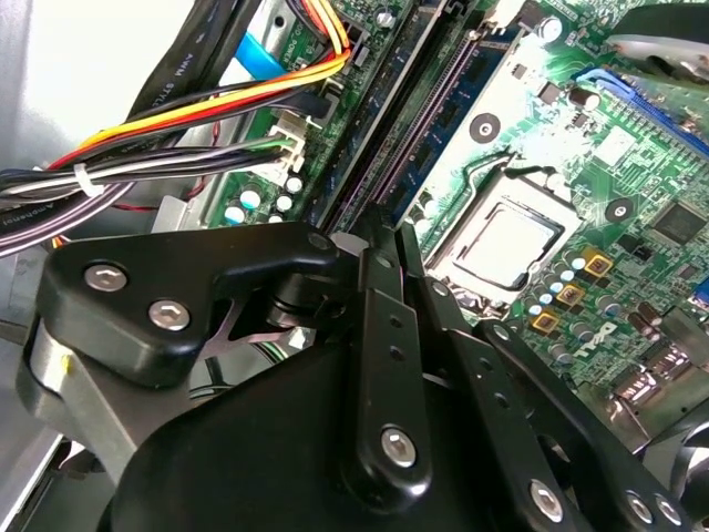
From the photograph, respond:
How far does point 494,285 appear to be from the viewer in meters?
0.202

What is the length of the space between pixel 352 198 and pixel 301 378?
108mm

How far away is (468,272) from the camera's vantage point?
0.647 ft

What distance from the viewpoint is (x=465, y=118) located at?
15.4cm

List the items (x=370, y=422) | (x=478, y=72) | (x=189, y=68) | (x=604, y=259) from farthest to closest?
(x=604, y=259)
(x=478, y=72)
(x=189, y=68)
(x=370, y=422)

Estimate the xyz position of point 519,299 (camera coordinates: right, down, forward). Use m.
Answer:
(0.080, 0.018, 0.212)

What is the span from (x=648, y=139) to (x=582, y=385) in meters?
0.140

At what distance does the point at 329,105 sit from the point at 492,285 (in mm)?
112

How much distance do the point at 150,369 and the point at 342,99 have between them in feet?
0.401

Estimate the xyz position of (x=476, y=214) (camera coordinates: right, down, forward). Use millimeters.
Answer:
(52, -20, 183)

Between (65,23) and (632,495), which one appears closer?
(632,495)

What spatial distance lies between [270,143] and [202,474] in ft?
0.350

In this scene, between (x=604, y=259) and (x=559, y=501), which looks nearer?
(x=559, y=501)

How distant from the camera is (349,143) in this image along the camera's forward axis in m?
0.163

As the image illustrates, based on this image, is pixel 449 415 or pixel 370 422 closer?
pixel 370 422

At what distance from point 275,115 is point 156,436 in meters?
0.122

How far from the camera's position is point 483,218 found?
0.605 ft

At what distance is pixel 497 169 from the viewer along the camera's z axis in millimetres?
176

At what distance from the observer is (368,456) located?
62 mm

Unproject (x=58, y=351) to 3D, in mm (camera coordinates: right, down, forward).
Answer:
(-50, 15, 73)

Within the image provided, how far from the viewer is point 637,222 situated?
0.194m

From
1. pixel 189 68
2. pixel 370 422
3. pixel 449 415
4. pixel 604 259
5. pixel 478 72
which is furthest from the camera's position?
pixel 604 259

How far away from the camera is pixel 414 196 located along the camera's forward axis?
0.555ft
